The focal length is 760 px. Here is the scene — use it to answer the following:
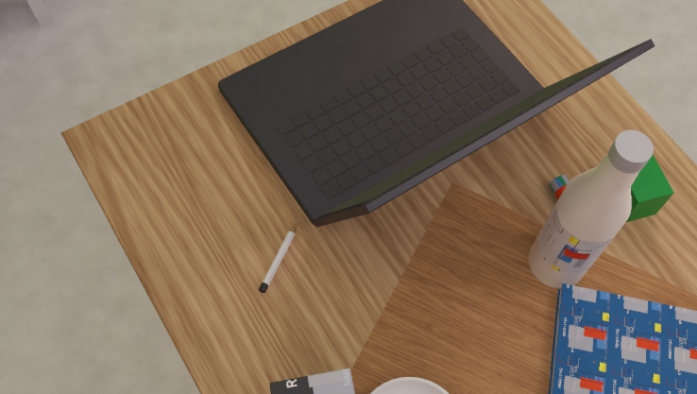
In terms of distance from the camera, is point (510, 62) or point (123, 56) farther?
point (123, 56)

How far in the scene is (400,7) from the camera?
0.94 meters

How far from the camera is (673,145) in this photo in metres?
0.87

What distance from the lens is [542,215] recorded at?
2.698 feet

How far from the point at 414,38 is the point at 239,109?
0.747ft

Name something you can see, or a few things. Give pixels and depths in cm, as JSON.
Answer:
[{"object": "laptop", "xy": [389, 99], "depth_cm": 87.3}, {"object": "pencil", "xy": [278, 259], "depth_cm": 78.5}, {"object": "bottle", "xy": [589, 213], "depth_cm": 65.2}, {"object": "book", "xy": [644, 362], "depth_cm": 73.2}]

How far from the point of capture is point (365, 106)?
2.849 feet

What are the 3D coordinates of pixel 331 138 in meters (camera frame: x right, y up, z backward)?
(-0.018, 0.065, -0.848)

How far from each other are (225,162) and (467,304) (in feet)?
1.00

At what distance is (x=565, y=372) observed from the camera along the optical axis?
0.73m

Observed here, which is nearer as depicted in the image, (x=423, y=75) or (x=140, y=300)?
(x=423, y=75)

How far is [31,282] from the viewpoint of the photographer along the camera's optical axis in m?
1.58

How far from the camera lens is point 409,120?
861 millimetres

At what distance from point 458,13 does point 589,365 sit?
449 mm

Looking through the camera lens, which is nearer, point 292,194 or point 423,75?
point 292,194

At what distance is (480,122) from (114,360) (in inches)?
38.23

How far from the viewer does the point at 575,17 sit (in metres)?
1.93

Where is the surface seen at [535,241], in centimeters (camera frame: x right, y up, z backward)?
(19.2, -4.6, -78.5)
